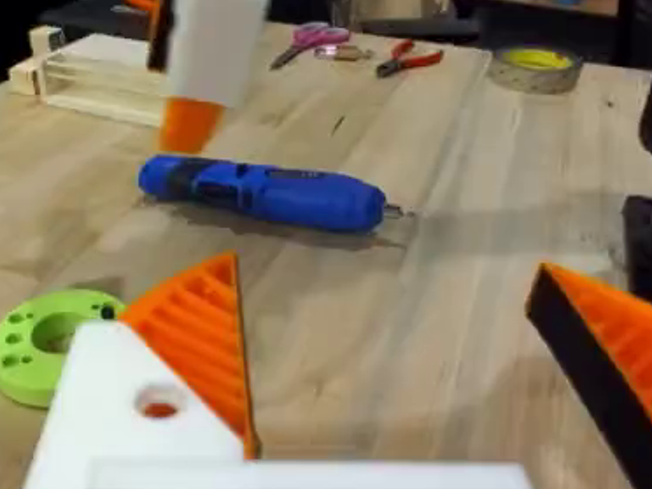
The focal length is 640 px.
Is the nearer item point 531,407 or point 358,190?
point 531,407

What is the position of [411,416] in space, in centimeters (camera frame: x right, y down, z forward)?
(4.7, 9.8, 37.5)

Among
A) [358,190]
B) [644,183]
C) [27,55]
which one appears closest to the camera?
[358,190]

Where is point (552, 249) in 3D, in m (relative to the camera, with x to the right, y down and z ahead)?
(0.175, 0.004, 0.528)

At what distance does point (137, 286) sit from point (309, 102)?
1.248 feet

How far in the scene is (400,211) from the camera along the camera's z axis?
1.825ft

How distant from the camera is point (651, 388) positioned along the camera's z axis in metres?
0.17

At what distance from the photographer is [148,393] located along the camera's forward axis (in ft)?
0.45

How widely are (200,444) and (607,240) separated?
19.17 inches

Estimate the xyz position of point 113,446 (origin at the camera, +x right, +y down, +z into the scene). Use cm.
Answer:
(-4.2, 3.9, 12.1)

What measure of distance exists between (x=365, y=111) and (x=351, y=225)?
0.28m

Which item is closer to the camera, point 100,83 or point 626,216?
point 626,216

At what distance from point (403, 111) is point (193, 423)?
2.142ft

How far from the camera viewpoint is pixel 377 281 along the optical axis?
0.47 m

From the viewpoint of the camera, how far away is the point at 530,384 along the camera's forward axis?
15.90 inches

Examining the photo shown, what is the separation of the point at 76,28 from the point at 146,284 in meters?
0.48

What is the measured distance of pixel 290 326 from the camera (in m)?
0.43

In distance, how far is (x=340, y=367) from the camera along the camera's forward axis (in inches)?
15.76

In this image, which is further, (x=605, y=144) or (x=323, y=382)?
(x=605, y=144)

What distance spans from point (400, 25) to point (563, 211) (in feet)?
2.49

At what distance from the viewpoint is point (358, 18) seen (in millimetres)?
1527

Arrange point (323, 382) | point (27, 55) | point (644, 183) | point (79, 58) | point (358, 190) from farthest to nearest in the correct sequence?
point (27, 55), point (79, 58), point (644, 183), point (358, 190), point (323, 382)

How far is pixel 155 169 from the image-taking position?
0.52 m
